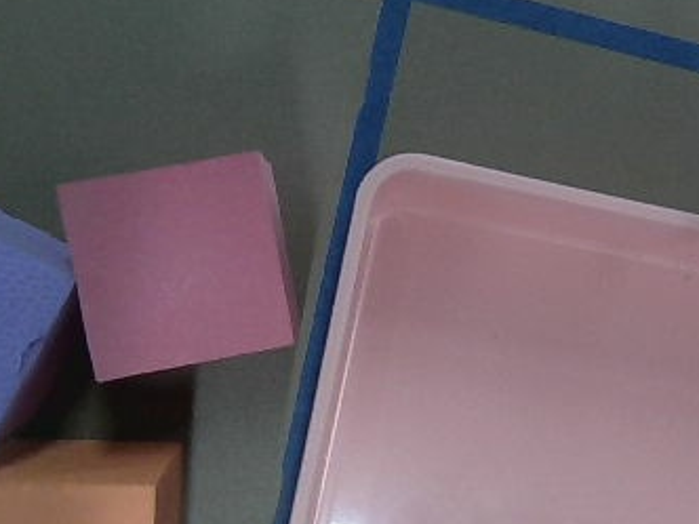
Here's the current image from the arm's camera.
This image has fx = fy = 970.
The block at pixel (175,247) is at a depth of 29.1 cm.
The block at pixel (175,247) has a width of 6.1 cm.
